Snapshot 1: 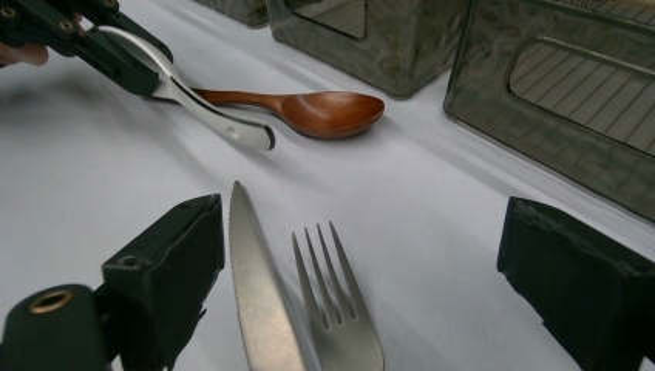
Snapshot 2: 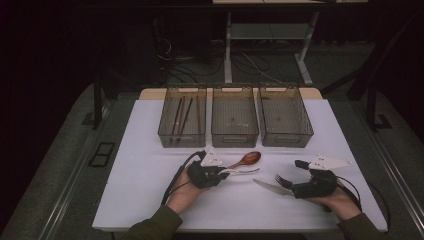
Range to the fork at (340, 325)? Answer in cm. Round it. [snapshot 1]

Approximately 13 cm.

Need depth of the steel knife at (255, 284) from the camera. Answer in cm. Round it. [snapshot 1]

Roughly 15 cm.

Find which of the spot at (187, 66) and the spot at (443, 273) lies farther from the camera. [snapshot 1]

The spot at (187, 66).

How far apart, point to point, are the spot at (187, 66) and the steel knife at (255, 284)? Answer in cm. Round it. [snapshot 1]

It comes to 21 cm.

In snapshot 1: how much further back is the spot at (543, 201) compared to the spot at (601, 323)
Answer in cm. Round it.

That's about 10 cm.

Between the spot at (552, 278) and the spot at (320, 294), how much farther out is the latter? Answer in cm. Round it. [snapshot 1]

Estimated 7 cm.

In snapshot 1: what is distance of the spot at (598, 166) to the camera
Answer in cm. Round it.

Somewhere near 16 cm.

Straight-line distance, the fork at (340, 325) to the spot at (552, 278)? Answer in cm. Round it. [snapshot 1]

I get 8 cm.

